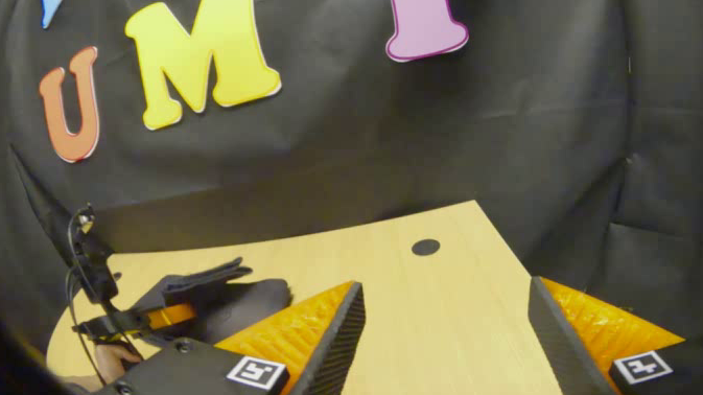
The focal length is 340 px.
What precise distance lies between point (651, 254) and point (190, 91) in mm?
1202

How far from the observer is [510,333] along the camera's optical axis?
0.347 meters

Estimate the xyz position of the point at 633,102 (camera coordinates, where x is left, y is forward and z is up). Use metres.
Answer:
(-0.646, 0.540, 0.235)

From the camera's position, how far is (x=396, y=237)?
66.7 cm

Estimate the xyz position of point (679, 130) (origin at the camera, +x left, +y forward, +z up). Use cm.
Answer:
(-69.9, 44.7, 14.0)

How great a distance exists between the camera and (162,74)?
1.951ft

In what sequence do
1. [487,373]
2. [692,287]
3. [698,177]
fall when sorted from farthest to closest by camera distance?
[692,287] → [698,177] → [487,373]

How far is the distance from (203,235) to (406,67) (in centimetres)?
66.8

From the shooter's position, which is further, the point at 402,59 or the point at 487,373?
the point at 402,59

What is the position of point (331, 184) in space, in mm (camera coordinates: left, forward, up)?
(43, 713, 30)

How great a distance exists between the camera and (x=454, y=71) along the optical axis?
0.589 meters

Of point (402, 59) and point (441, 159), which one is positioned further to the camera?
point (441, 159)

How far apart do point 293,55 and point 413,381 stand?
2.012ft

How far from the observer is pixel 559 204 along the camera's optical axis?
697mm

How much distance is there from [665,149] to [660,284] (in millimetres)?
448

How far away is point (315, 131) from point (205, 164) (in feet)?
0.883

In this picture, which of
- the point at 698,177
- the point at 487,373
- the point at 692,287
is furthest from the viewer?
the point at 692,287

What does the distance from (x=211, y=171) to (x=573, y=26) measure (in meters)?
0.875

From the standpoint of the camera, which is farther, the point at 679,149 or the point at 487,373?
the point at 679,149

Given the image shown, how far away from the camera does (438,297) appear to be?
1.525 ft

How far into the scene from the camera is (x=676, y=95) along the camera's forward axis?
16.62 inches

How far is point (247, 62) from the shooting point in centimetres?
57.7

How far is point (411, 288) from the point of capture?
50.4cm
